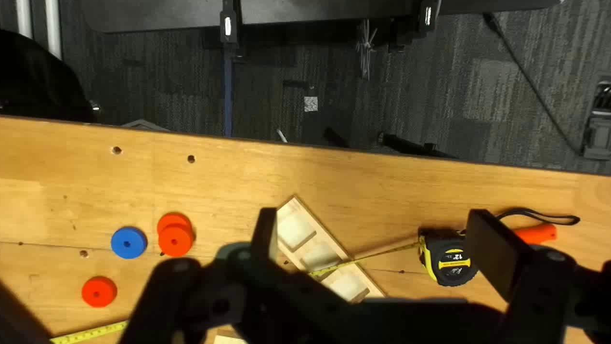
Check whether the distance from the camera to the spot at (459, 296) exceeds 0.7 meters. No.
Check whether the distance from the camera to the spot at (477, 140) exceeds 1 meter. Yes.
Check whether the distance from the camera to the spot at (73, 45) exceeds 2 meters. No.
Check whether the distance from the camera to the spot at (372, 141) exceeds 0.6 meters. Yes.
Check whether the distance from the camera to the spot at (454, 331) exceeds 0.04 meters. Yes.
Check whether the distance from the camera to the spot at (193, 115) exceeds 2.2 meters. No.
